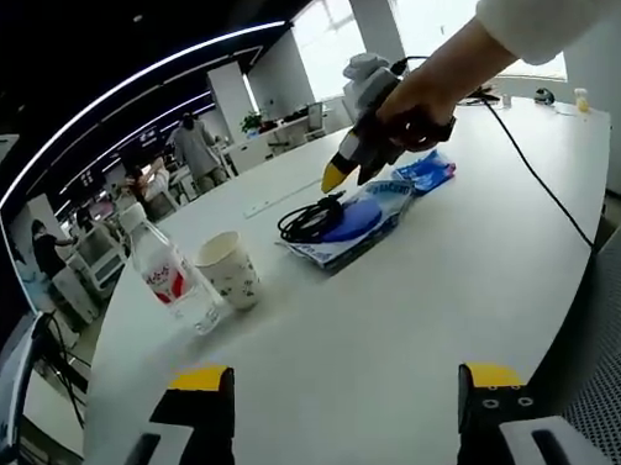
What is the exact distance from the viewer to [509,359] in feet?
0.447

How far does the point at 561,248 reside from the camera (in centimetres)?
19.0

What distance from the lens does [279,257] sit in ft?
1.273

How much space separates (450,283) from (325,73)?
4.568 metres

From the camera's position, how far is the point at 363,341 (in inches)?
8.35

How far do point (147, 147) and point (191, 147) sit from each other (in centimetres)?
78.1

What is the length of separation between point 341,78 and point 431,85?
414.8 centimetres

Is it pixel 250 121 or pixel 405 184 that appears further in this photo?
pixel 250 121

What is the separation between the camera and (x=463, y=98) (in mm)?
214

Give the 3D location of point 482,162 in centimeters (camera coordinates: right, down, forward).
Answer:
(34.2, -15.3, 43.4)

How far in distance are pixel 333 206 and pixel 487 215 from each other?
0.765 ft

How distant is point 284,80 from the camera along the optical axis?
4957 millimetres

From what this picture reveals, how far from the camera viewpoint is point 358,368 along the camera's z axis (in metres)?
0.190

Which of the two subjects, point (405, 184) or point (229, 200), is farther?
point (229, 200)

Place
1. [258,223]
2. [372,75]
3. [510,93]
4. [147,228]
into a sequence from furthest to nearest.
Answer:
[510,93]
[258,223]
[372,75]
[147,228]

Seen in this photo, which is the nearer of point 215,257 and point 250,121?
point 215,257

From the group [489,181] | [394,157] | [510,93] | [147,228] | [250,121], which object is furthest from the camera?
[250,121]

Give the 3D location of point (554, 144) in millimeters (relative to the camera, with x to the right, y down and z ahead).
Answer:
(596, -245, 409)

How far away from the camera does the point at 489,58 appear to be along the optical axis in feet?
0.535

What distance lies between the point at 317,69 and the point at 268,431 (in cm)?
487.3

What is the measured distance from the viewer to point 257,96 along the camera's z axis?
6374 millimetres

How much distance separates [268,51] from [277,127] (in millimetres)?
3088

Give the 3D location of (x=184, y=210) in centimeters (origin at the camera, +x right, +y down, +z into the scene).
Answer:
(-52.4, -9.9, 99.2)
